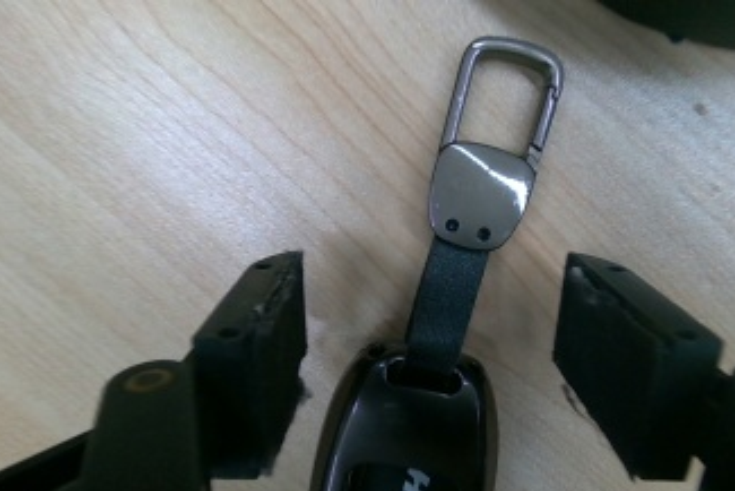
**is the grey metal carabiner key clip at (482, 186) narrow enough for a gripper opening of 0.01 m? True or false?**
false

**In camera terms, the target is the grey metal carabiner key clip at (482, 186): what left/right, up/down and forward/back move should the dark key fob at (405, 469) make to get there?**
0.015 m to the right, then 0.058 m up, then 0.003 m back

